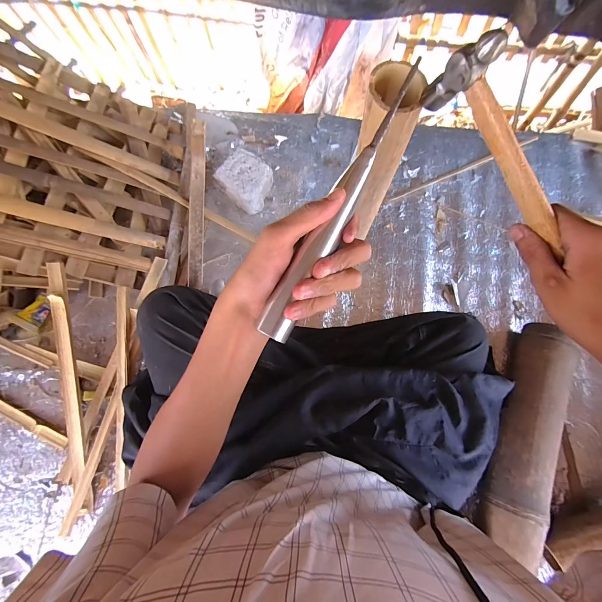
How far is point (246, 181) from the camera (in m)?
0.77
